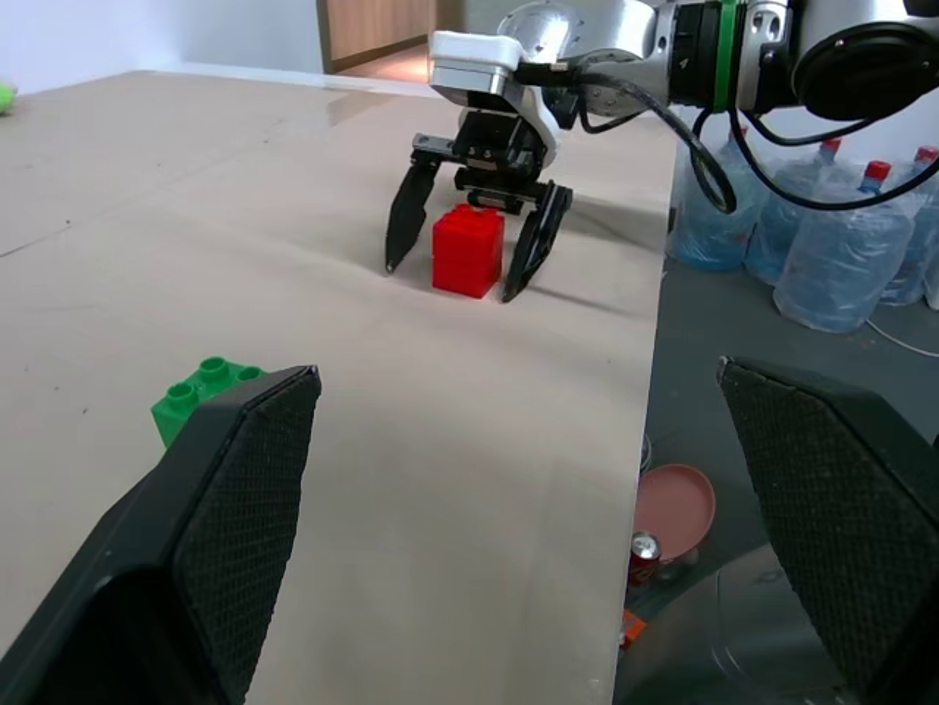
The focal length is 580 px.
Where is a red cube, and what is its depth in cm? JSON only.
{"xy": [467, 234], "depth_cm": 30.3}
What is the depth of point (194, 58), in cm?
87.6
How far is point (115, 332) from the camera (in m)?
0.28
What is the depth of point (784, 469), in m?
0.08
